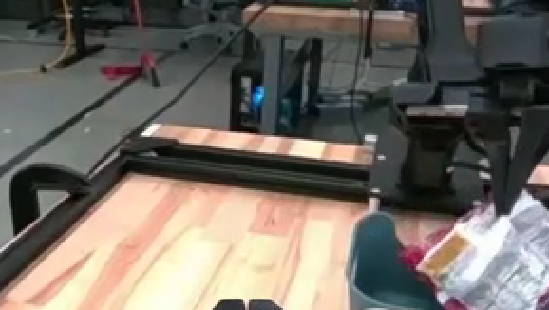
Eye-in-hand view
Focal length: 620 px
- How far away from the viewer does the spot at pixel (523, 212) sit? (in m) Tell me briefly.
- It's roughly 0.49 m from the lens.
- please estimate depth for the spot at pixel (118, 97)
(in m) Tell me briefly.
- I'd estimate 3.80 m.
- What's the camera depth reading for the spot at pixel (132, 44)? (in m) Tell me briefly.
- 4.88 m, roughly.
